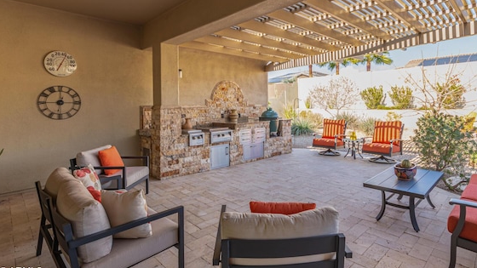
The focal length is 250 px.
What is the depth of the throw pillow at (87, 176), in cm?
249.2
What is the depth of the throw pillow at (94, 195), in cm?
199.7
